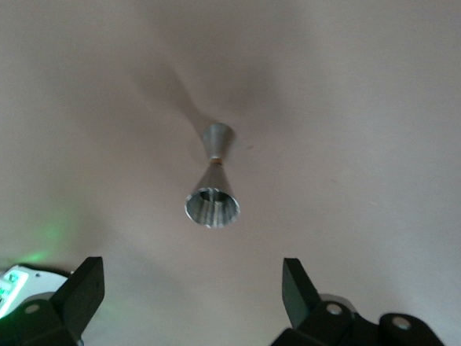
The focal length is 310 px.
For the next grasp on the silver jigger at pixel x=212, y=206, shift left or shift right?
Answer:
Right.
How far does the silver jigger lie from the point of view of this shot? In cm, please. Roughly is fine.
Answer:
Around 28cm.
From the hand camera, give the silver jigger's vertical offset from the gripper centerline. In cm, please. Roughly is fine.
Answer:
Up 1cm.
